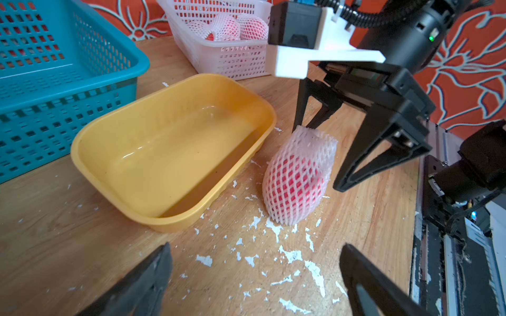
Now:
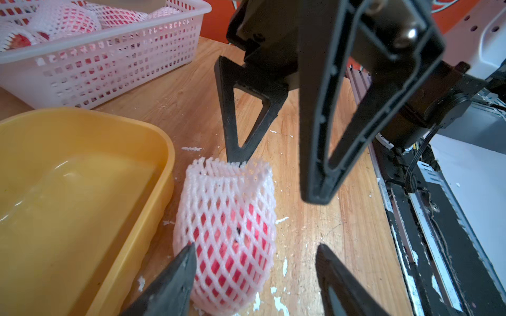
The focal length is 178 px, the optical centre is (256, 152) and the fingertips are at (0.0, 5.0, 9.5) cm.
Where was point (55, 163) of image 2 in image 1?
[207, 104]
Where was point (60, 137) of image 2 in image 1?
[216, 91]
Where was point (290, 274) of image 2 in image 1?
[320, 228]
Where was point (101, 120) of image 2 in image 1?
[240, 89]
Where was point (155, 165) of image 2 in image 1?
[255, 128]
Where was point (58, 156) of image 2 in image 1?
[209, 102]
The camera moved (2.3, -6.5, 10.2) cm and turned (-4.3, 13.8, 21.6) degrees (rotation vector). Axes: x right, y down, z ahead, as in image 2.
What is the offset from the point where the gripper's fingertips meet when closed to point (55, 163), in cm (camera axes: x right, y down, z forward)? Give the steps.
Same point in image 1: (207, 104)
Lens distortion: small
Corrected for the turn = (207, 104) rotated by (4.3, -13.8, -21.6) degrees = (136, 116)
Parallax in x = 136 − 55 = 81 px
Pixels from centre = 136 − 256 = -120 px
Depth = (focal length × move right − pixels from centre × move ahead) / parallax = (178 × 2.3 − (-120) × 10.2) / 81 = (409.4 − (-1224)) / 81 = 1633.4 / 81 = 20.2 cm
Right of the camera ≈ -22.9 cm
Down from the camera ≈ 1.1 cm
Offset = (right, down, depth) − fingertips = (-22.9, 1.1, 20.2) − (0.0, 5.0, 9.5) = (-22.9, -3.9, 10.7) cm
Would the fingertips close on that exact spot? no
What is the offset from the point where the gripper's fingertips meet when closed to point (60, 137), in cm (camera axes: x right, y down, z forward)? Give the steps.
Same point in image 1: (216, 91)
Lens distortion: small
Corrected for the turn = (216, 91) rotated by (4.3, -13.8, -21.6) degrees = (140, 99)
Parallax in x = 140 − 60 = 80 px
Pixels from centre = 140 − 256 = -116 px
Depth = (focal length × move right − pixels from centre × move ahead) / parallax = (178 × 2.3 − (-116) × 10.2) / 80 = (409.4 − (-1183.2)) / 80 = 1592.6 / 80 = 19.9 cm
Right of the camera = (x − centre x) × depth / focal length = (60 − 256) × 19.9 / 178 = -21.9 cm
Down from the camera = (y − centre y) × depth / focal length = (137 − 152) × 19.9 / 178 = -1.7 cm
Offset = (right, down, depth) − fingertips = (-21.9, -1.7, 19.9) − (0.0, 5.0, 9.5) = (-21.9, -6.7, 10.4) cm
Would the fingertips close on that exact spot? no
